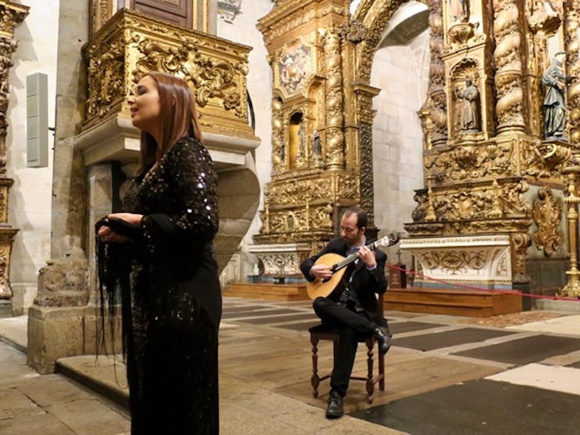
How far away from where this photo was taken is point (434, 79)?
11.4 meters

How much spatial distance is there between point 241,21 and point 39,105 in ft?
38.1

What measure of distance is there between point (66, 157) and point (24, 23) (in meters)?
6.71

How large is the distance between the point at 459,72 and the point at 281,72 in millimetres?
6221

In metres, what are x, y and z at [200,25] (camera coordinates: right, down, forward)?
(-0.88, -1.88, 5.37)

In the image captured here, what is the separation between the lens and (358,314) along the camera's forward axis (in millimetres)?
3247

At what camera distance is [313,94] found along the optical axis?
14967mm

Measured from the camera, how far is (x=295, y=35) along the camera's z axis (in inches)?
599

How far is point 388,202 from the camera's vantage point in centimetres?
1713

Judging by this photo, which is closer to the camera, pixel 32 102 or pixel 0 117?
pixel 32 102

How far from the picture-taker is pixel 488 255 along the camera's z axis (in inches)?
355

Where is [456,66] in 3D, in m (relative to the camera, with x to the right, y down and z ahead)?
(3.25, -2.93, 10.64)

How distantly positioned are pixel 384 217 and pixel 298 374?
13274 mm

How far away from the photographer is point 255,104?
619 inches

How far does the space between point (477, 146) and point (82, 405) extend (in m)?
8.62

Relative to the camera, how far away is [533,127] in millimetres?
10170

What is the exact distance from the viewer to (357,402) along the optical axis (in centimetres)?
327

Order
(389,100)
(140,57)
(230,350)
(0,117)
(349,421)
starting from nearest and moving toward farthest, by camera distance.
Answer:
(349,421) < (140,57) < (230,350) < (0,117) < (389,100)

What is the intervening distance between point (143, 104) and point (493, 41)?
10099 mm

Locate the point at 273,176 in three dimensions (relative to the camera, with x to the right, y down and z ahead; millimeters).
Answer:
(-487, -1165, 15704)

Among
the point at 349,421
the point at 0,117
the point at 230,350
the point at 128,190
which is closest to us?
the point at 128,190

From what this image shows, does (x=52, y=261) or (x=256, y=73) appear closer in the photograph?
(x=52, y=261)

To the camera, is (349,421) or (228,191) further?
(228,191)
